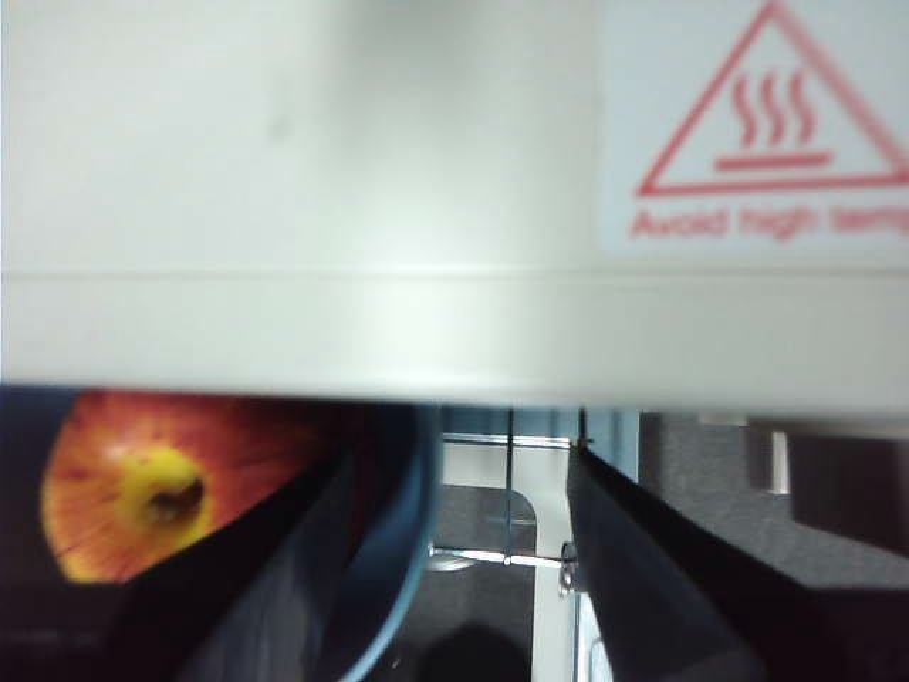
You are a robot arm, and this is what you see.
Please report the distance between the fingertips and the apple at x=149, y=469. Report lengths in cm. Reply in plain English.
Around 6.6 cm to the apple at x=149, y=469.
